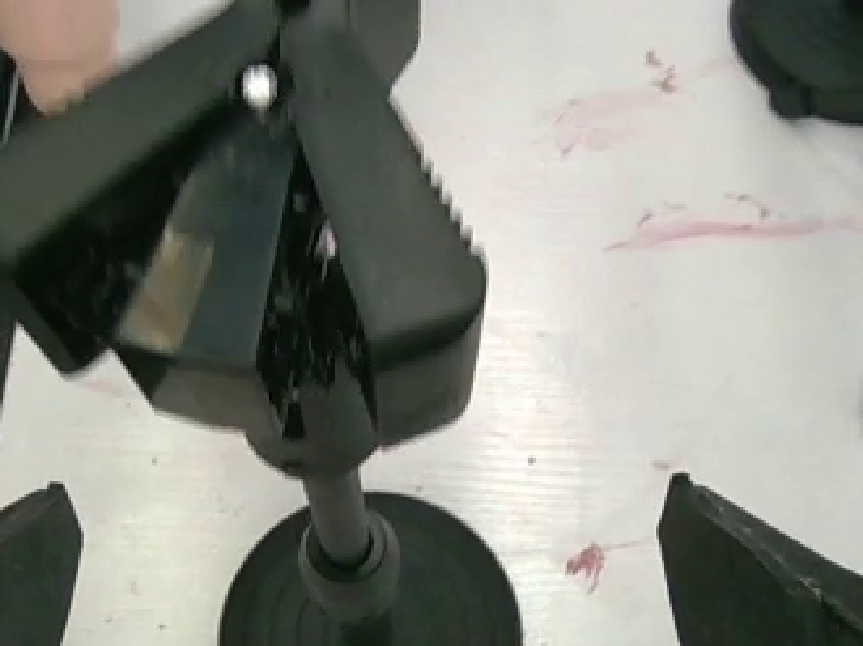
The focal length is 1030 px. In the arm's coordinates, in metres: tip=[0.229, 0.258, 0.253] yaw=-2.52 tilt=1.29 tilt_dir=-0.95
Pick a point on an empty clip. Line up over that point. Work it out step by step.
Empty clip: at (275, 241)
Where the gripper would land: (367, 512)
Gap right in the picture ~ -0.006 m
Gap up in the picture ~ 0.007 m
Picture right, in the arm's axes = (cos(yaw), sin(yaw)) = (cos(-2.52), sin(-2.52)) = (-0.813, -0.582)
Picture up, in the arm's axes = (-sin(yaw), cos(yaw)) = (0.582, -0.813)
Move = gap right * picture right + gap up * picture up = -0.006 * (-0.813, -0.582) + 0.007 * (0.582, -0.813) = (0.009, -0.002) m
Goal = tip + move = (0.229, 0.258) + (0.009, -0.002) = (0.238, 0.256) m
Distance to move = sqrt(0.009**2 + (-0.002)**2) = 0.009 m
Lined up already (within 0.02 m)? 0.009 < 0.02, so yes
